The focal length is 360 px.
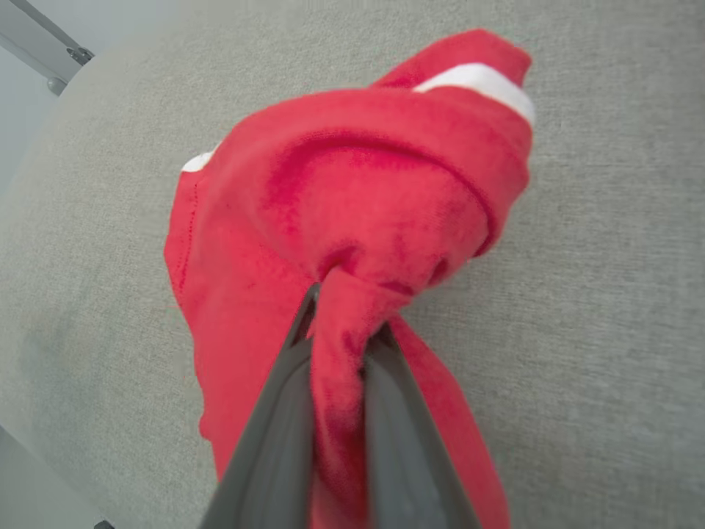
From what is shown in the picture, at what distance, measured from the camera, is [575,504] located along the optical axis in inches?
4.98

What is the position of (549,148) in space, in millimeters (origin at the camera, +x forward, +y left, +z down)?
(164, -87, -51)

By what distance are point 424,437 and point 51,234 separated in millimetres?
415

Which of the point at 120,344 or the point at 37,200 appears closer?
the point at 120,344

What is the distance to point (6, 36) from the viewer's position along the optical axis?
0.802 meters

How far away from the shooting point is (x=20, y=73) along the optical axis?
0.841 m

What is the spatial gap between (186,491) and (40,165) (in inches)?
17.32

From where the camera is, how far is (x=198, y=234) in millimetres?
145

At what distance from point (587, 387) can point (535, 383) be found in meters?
0.017

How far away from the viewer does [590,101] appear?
165 millimetres

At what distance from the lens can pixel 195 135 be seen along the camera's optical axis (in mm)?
276

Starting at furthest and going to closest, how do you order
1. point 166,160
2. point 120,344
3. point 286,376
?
point 166,160, point 120,344, point 286,376

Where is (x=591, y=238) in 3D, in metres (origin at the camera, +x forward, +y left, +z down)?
(0.147, -0.093, -0.010)

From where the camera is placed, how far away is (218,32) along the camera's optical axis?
0.329m

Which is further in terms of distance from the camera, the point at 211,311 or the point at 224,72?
the point at 224,72

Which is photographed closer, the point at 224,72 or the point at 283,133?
the point at 283,133

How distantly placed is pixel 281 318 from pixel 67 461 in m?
0.264

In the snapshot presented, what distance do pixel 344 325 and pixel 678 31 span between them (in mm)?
205

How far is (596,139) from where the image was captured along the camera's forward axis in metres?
0.158

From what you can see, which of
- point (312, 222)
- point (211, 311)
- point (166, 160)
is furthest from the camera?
point (166, 160)

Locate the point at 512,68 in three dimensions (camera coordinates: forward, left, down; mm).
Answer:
(94, -41, -50)

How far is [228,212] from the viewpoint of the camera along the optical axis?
0.120 m

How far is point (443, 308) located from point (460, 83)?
0.096 meters
